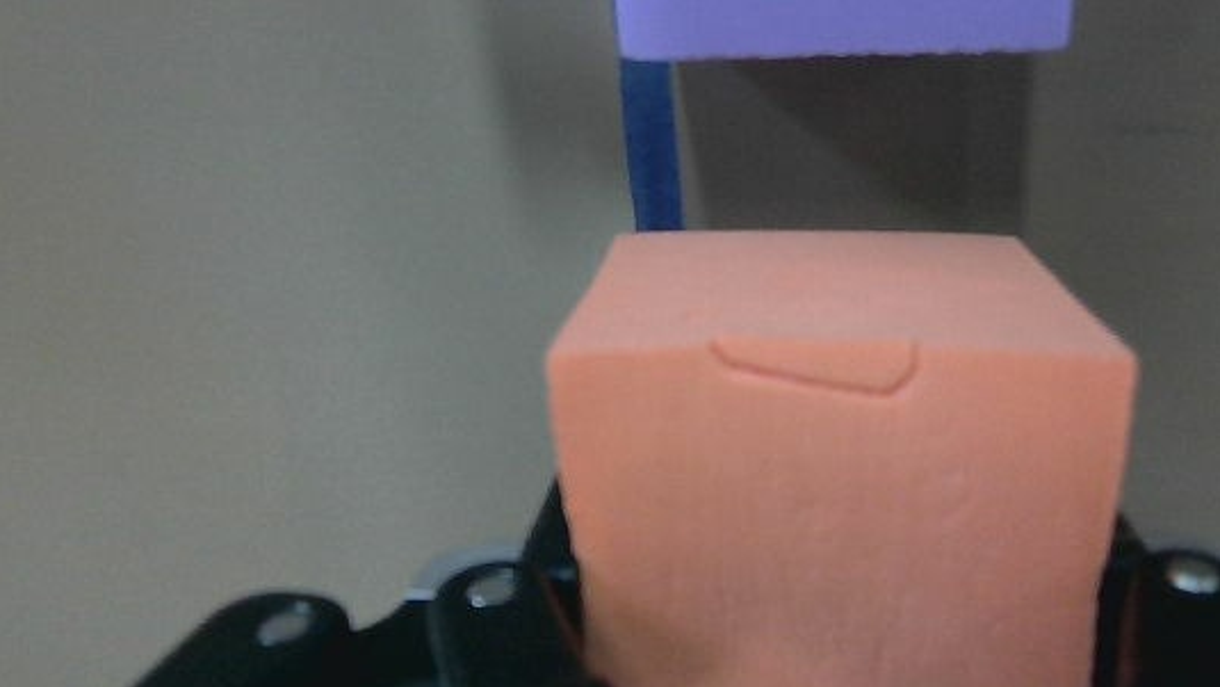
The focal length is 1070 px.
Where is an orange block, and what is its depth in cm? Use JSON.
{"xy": [842, 446], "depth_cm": 11.2}
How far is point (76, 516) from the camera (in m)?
0.237
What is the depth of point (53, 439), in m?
0.231
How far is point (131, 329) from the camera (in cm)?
22.2
